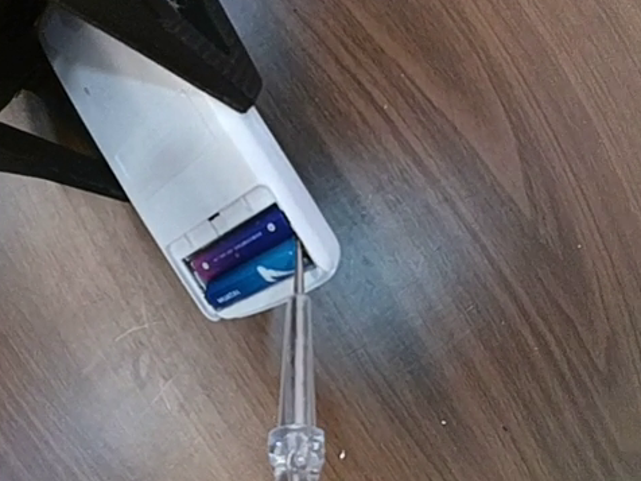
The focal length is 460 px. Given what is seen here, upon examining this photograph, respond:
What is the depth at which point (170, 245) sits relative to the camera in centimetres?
14.4

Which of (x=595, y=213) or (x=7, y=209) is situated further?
(x=595, y=213)

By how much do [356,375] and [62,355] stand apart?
0.12 metres

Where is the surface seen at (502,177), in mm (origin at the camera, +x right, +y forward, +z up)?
(73, 172, 26)

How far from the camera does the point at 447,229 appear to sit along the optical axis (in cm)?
17.0

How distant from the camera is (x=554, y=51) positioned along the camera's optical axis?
0.18 metres

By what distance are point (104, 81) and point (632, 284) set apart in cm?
22.9

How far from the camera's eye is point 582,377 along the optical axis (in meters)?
0.17

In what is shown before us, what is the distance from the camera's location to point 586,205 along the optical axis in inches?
6.93

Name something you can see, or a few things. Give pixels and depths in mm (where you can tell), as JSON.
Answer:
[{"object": "blue battery", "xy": [255, 275], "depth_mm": 137}, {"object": "clear-handled screwdriver", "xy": [295, 379]}]

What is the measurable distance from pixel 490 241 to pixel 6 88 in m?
0.18

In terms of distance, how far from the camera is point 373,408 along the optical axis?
166 mm

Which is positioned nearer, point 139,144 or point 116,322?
point 139,144

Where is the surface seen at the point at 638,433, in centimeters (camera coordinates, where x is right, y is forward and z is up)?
(16.3, 17.8, -9.3)

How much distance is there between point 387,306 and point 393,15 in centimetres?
11.6

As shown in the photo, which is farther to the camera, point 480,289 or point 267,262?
point 480,289

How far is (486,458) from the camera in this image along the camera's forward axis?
170mm

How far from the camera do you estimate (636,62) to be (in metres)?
0.18
